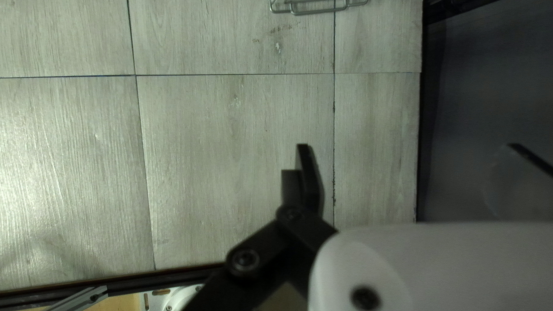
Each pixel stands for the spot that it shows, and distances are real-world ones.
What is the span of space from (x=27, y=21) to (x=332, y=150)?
47.7cm

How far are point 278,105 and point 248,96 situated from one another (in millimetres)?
52

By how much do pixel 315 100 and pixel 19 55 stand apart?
425 millimetres

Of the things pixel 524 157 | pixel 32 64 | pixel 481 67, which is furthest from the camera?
pixel 481 67

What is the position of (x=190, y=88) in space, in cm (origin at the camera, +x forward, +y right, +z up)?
(46.9, -12.5, 9.9)

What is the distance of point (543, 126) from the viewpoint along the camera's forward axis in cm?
42.3

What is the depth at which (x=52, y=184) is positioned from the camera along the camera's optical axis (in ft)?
1.482

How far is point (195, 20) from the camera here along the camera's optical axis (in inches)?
17.95

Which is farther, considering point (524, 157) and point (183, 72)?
point (183, 72)

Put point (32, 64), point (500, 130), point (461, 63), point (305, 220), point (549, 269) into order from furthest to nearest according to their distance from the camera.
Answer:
point (461, 63)
point (500, 130)
point (32, 64)
point (305, 220)
point (549, 269)

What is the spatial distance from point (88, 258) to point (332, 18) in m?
0.536

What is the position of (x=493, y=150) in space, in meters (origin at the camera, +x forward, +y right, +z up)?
(0.494, 0.350, 0.005)

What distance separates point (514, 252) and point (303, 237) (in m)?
0.054

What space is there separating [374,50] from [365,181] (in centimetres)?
22.4

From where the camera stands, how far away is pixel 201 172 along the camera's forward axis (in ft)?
1.616

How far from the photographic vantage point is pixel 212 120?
0.483m

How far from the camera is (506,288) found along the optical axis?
6.7 centimetres

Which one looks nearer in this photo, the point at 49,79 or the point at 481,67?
the point at 49,79

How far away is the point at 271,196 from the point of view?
20.60 inches

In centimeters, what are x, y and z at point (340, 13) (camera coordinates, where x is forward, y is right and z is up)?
(49.7, 10.7, 22.5)

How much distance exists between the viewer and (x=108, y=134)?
45.6 cm

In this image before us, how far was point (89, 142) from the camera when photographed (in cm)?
45.2
